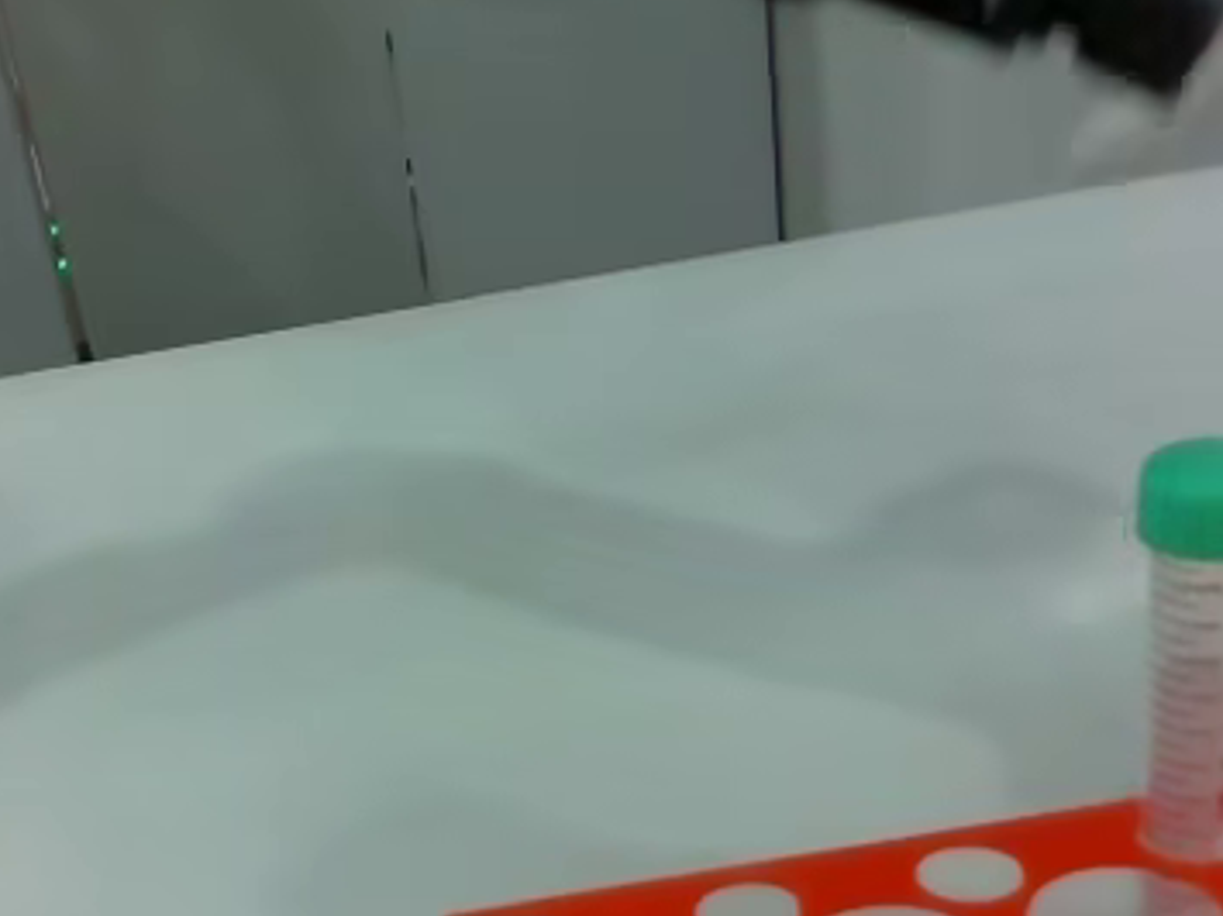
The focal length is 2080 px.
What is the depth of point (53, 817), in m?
0.501
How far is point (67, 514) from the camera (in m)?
0.645
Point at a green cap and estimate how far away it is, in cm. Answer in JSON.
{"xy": [1210, 494], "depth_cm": 30.3}
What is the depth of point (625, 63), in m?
1.841
